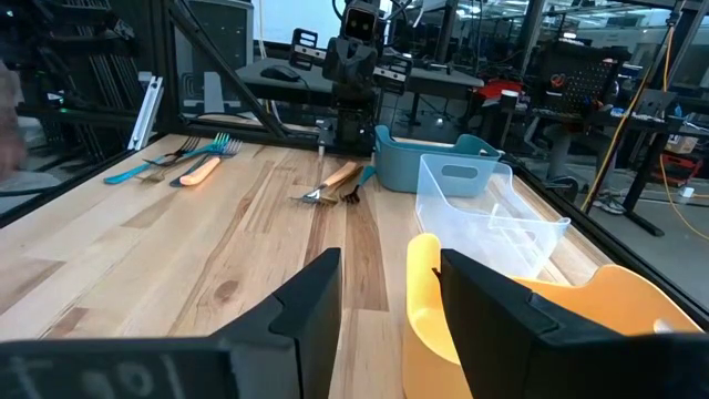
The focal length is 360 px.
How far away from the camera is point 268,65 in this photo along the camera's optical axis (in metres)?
1.268

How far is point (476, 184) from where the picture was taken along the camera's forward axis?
1.899ft

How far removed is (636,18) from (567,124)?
161.2 centimetres

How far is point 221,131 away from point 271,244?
40.2 centimetres

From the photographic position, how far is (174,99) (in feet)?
2.265

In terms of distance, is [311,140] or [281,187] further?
[311,140]

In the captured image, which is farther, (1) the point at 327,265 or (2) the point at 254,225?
(2) the point at 254,225

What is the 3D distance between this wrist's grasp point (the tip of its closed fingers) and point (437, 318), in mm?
249

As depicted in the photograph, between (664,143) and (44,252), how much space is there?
11.638 feet

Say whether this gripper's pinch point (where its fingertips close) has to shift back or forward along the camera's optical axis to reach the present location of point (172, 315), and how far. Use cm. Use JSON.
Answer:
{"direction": "forward", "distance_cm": 18.9}

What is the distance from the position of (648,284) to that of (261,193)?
1.500 feet

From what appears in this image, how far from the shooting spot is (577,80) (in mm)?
2105

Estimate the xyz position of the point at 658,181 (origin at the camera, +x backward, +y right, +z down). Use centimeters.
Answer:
(-335.9, 281.0, -16.4)

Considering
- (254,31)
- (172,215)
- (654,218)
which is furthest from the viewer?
(654,218)

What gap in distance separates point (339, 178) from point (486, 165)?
23.7 cm

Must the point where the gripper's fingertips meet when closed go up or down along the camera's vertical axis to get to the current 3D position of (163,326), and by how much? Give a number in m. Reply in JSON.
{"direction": "down", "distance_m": 0.085}

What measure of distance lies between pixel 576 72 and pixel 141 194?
2.353 meters

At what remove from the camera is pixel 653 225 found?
274.0 centimetres

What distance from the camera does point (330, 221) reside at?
19.00 inches

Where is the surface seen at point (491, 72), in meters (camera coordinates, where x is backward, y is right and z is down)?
(-2.645, 0.961, -0.933)

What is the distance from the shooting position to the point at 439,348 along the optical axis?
0.302 meters

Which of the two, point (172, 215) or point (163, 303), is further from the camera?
point (172, 215)

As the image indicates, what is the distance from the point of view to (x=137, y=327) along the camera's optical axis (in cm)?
28.3

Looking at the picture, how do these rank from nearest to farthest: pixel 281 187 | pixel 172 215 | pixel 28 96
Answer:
pixel 172 215 < pixel 281 187 < pixel 28 96

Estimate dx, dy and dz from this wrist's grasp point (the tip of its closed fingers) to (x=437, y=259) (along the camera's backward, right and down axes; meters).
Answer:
(-0.219, 0.058, 0.037)

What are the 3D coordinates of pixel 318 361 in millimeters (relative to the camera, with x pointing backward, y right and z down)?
(-73, -9, 33)

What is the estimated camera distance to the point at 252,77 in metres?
1.090
